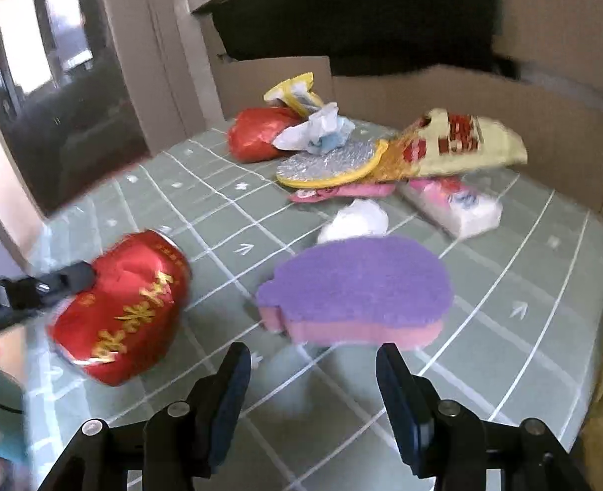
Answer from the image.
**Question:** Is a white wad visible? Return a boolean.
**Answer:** true

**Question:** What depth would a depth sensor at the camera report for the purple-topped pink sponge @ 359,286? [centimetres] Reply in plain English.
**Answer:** The purple-topped pink sponge @ 359,286 sits about 15.5 cm away.

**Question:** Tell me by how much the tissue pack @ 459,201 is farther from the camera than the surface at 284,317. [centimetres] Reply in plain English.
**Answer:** Around 6.5 cm deeper.

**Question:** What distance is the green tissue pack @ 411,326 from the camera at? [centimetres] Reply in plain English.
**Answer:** I'd need a view that shows the green tissue pack, and this one doesn't.

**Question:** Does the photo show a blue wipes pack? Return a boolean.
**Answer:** false

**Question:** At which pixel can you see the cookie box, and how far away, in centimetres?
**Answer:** There isn't a cookie box in this view.

